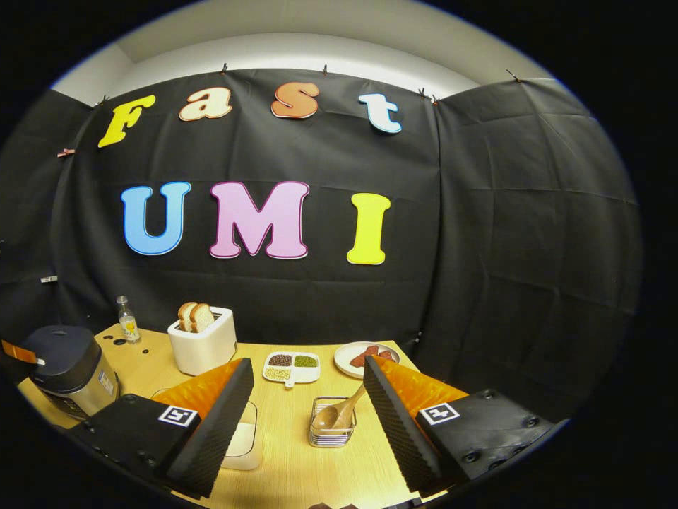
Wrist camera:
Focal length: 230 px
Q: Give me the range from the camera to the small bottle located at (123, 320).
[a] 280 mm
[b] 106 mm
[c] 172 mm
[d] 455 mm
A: d
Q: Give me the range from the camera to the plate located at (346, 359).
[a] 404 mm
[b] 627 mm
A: b
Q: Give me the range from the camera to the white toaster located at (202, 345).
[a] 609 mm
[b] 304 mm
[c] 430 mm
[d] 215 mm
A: c
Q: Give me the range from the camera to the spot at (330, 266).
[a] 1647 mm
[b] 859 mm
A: b
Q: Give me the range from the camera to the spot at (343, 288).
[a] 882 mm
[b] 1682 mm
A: a
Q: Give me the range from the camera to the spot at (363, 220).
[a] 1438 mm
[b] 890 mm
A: b
